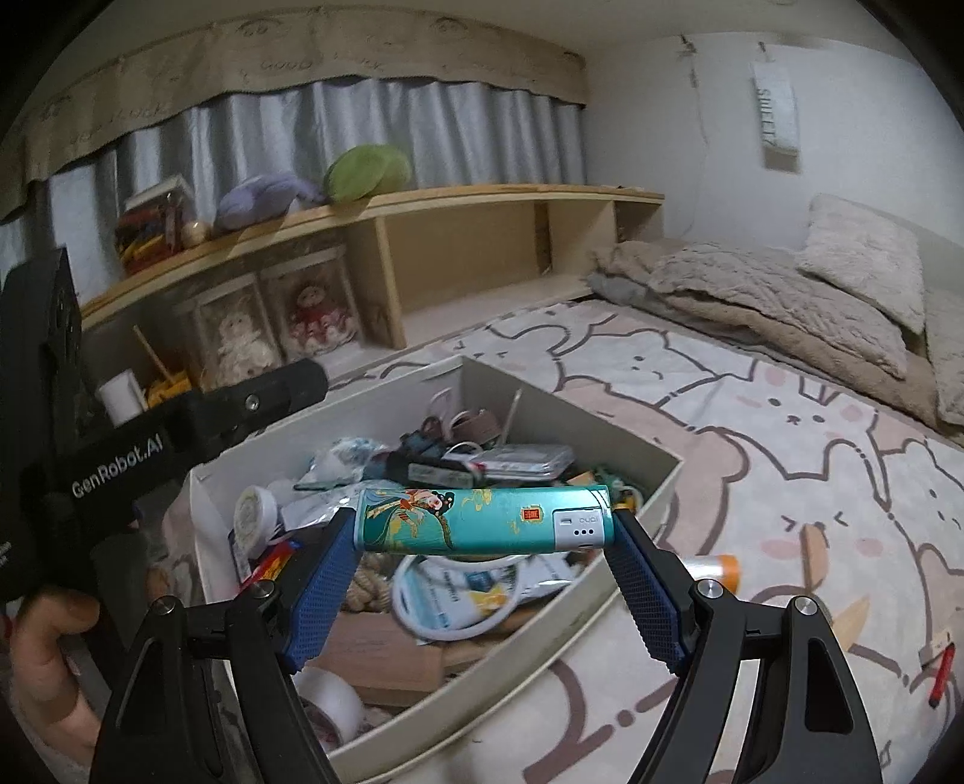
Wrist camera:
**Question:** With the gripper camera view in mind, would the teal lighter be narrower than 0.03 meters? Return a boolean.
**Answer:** True

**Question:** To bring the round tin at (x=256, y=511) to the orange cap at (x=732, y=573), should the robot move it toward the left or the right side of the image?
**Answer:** right

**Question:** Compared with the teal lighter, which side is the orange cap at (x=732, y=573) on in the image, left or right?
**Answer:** right

